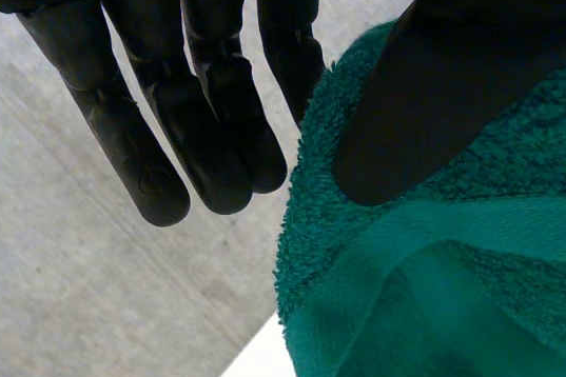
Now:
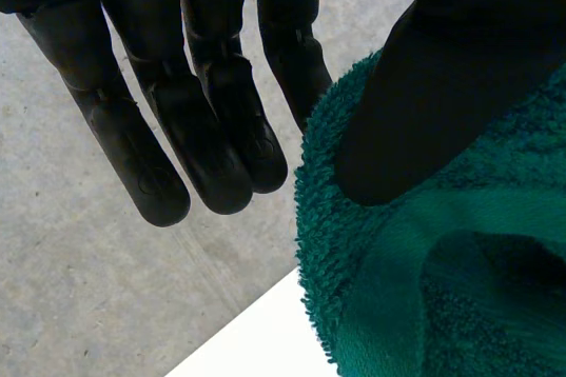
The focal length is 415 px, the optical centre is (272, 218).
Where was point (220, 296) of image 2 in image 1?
[224, 334]
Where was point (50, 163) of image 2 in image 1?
[46, 240]
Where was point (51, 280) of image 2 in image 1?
[64, 349]
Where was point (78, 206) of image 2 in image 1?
[79, 275]
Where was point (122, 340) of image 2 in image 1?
out of view
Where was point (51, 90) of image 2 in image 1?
[37, 171]
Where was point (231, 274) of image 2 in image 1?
[230, 311]
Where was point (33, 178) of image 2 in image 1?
[33, 256]
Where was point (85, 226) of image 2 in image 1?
[88, 292]
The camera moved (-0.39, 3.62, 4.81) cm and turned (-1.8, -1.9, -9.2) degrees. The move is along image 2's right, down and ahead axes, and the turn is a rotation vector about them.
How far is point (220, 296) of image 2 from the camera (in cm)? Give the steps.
In image 1: (224, 334)
Lens distortion: small
With the camera's turn undone = (224, 334) rotated by (1.8, 1.9, 9.2) degrees = (222, 312)
Parallax in y = 312 - 296 = 16 px
Pixels from centre = 312 - 218 = 94 px
Depth = (focal length * move down - pixels from centre * move ahead) / parallax = (415 * 3.62 - 94 * 4.81) / 16 = (1502.3 - 452.14) / 16 = 1050.16 / 16 = 65.6 cm
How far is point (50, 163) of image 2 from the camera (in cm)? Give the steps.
In image 1: (46, 240)
Lens distortion: small
With the camera's turn undone = (46, 240) rotated by (1.8, 1.9, 9.2) degrees = (64, 192)
Parallax in y = 192 - 163 = 29 px
Pixels from centre = 192 - 218 = -26 px
Depth = (focal length * move down - pixels from centre * move ahead) / parallax = (415 * 3.62 - (-26) * 4.81) / 29 = (1502.3 - (-125.06)) / 29 = 1627.36 / 29 = 56.1 cm
